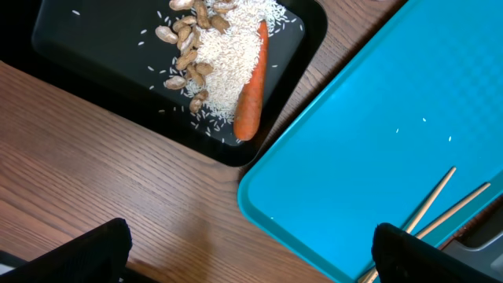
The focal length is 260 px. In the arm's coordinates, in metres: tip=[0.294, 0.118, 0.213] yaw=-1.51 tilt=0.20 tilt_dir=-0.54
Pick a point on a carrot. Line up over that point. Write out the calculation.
Carrot: at (248, 110)
Spot straight below the gripper: (231, 119)
Error right in the picture ≈ 0.019 m
Error up in the picture ≈ 0.012 m
Picture right, in the arm's axes = (cos(yaw), sin(yaw)) = (cos(-1.51), sin(-1.51)) = (0.061, -0.998)
Picture up, in the arm's axes = (-sin(yaw), cos(yaw)) = (0.998, 0.061)
Move = error right * picture right + error up * picture up = 0.019 * (0.061, -0.998) + 0.012 * (0.998, 0.061) = (0.013, -0.018) m
Goal = tip + move = (0.294, 0.118) + (0.013, -0.018) = (0.307, 0.100) m
Length of the move = sqrt(0.013^2 + (-0.018)^2) = 0.022 m
Lined up before moving (within 0.02 m)? 0.022 >= 0.02, so no
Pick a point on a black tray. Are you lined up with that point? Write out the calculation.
Black tray: at (88, 42)
Spot straight below the gripper: (231, 119)
Error right in the picture ≈ -0.146 m
Error up in the picture ≈ 0.081 m
Picture right, in the arm's axes = (cos(yaw), sin(yaw)) = (cos(-1.51), sin(-1.51)) = (0.061, -0.998)
Picture up, in the arm's axes = (-sin(yaw), cos(yaw)) = (0.998, 0.061)
Move = error right * picture right + error up * picture up = -0.146 * (0.061, -0.998) + 0.081 * (0.998, 0.061) = (0.072, 0.151) m
Goal = tip + move = (0.294, 0.118) + (0.072, 0.151) = (0.366, 0.269) m
Length of the move = sqrt(0.072^2 + 0.151^2) = 0.167 m
Lined up (within 0.02 m)? 0.167 >= 0.02, so no
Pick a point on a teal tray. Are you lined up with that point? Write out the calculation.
Teal tray: at (402, 121)
Spot straight below the gripper: (231, 119)
Error right in the picture ≈ 0.219 m
Error up in the picture ≈ -0.007 m
Picture right, in the arm's axes = (cos(yaw), sin(yaw)) = (cos(-1.51), sin(-1.51)) = (0.061, -0.998)
Picture up, in the arm's axes = (-sin(yaw), cos(yaw)) = (0.998, 0.061)
Move = error right * picture right + error up * picture up = 0.219 * (0.061, -0.998) + (-0.007) * (0.998, 0.061) = (0.006, -0.219) m
Goal = tip + move = (0.294, 0.118) + (0.006, -0.219) = (0.300, -0.101) m
Length of the move = sqrt(0.006^2 + (-0.219)^2) = 0.219 m
Lined up (within 0.02 m)? 0.219 >= 0.02, so no
